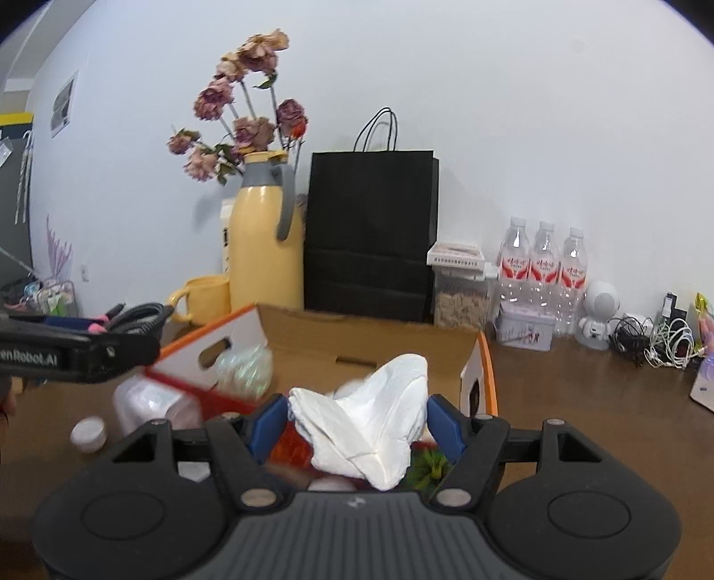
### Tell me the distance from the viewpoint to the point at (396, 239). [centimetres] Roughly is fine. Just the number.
59

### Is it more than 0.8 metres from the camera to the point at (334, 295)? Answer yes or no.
No

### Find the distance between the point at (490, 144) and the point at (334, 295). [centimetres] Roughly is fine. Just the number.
45

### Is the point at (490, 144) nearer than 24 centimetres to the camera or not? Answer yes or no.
No

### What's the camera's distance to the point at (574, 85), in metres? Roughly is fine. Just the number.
0.45

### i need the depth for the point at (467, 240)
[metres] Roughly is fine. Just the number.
0.65

